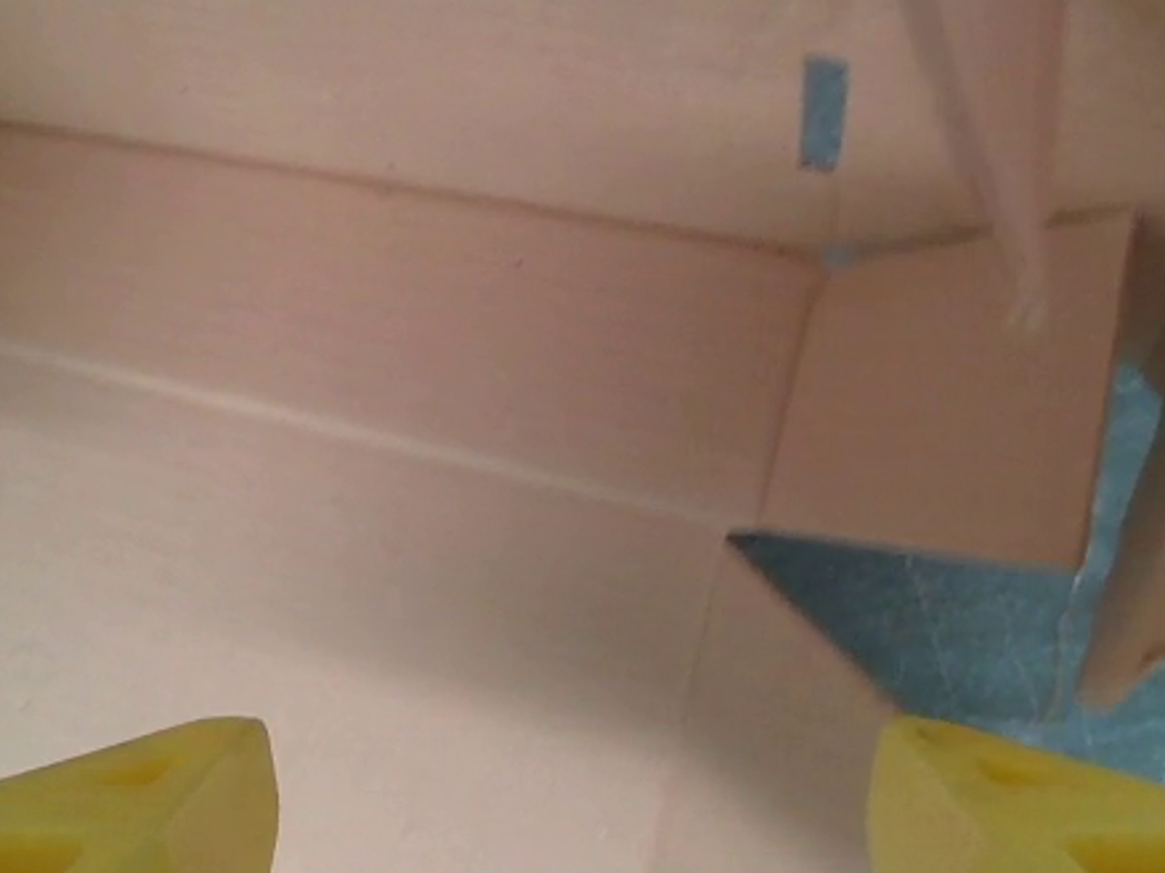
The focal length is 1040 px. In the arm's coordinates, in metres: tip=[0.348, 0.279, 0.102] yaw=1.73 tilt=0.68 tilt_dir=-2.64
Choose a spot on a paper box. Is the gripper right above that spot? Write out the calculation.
Paper box: at (375, 306)
Where the gripper would land: (667, 699)
Error right in the picture ≈ -0.043 m
Error up in the picture ≈ 0.056 m
Picture right, in the arm's axes = (cos(yaw), sin(yaw)) = (cos(1.73), sin(1.73)) = (-0.159, 0.987)
Picture up, in the arm's axes = (-sin(yaw), cos(yaw)) = (-0.987, -0.159)
Move = error right × picture right + error up × picture up = -0.043 × (-0.159, 0.987) + 0.056 × (-0.987, -0.159) = (-0.048, -0.051) m
New position = tip + move = (0.348, 0.279) + (-0.048, -0.051) = (0.300, 0.228) m
Length of the move = √((-0.048)² + (-0.051)²) = 0.070 m
Lined up (within 0.02 m)? 0.070 ≥ 0.02, so no
